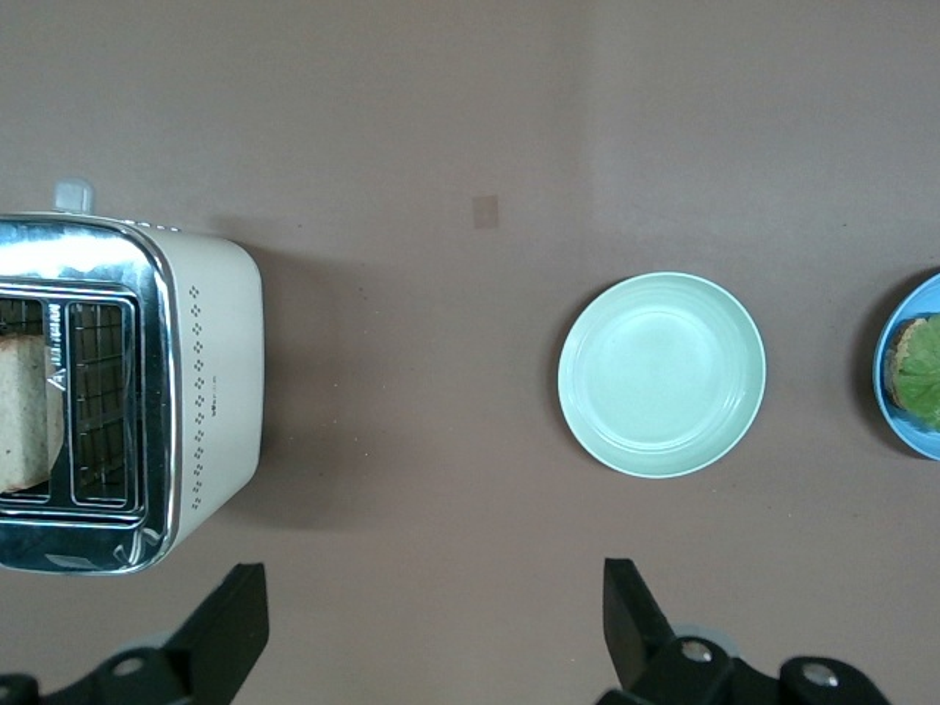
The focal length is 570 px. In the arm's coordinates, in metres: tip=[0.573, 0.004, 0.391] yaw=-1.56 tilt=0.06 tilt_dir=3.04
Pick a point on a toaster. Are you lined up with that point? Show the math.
Toaster: at (132, 323)
Spot straight below the gripper: (467, 362)
Error right in the picture: about -0.213 m
Error up in the picture: about 0.057 m
Picture right, in the arm's axes = (cos(yaw), sin(yaw)) = (cos(-1.56), sin(-1.56)) = (0.011, -1.000)
Picture up, in the arm's axes = (-sin(yaw), cos(yaw)) = (1.000, 0.011)
Move = error right * picture right + error up * picture up = -0.213 * (0.011, -1.000) + 0.057 * (1.000, 0.011) = (0.055, 0.214) m
New position = tip + move = (0.573, 0.004) + (0.055, 0.214) = (0.628, 0.218) m
Distance to move = sqrt(0.055^2 + 0.214^2) = 0.221 m
Lined up (within 0.02 m)? 0.221 >= 0.02, so no
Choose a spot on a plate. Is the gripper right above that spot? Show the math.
Plate: at (664, 363)
Spot straight below the gripper: (467, 362)
Error right in the picture: about 0.192 m
Error up in the picture: about -0.003 m
Picture right, in the arm's axes = (cos(yaw), sin(yaw)) = (cos(-1.56), sin(-1.56)) = (0.011, -1.000)
Picture up, in the arm's axes = (-sin(yaw), cos(yaw)) = (1.000, 0.011)
Move = error right * picture right + error up * picture up = 0.192 * (0.011, -1.000) + (-0.003) * (1.000, 0.011) = (-0.001, -0.192) m
New position = tip + move = (0.573, 0.004) + (-0.001, -0.192) = (0.572, -0.188) m
Distance to move = sqrt((-0.001)^2 + (-0.192)^2) = 0.192 m
Lined up (within 0.02 m)? 0.192 >= 0.02, so no
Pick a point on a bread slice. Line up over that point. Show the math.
Bread slice: at (31, 403)
Spot straight below the gripper: (467, 362)
Error right in the picture: about -0.289 m
Error up in the picture: about 0.005 m (as if seen from straight overhead; perspective puts the point's pixel below the landing spot)
Picture right, in the arm's axes = (cos(yaw), sin(yaw)) = (cos(-1.56), sin(-1.56)) = (0.011, -1.000)
Picture up, in the arm's axes = (-sin(yaw), cos(yaw)) = (1.000, 0.011)
Move = error right * picture right + error up * picture up = -0.289 * (0.011, -1.000) + 0.005 * (1.000, 0.011) = (0.002, 0.289) m
New position = tip + move = (0.573, 0.004) + (0.002, 0.289) = (0.575, 0.293) m
Distance to move = sqrt(0.002^2 + 0.289^2) = 0.289 m
Already lined up (within 0.02 m)? 0.289 >= 0.02, so no
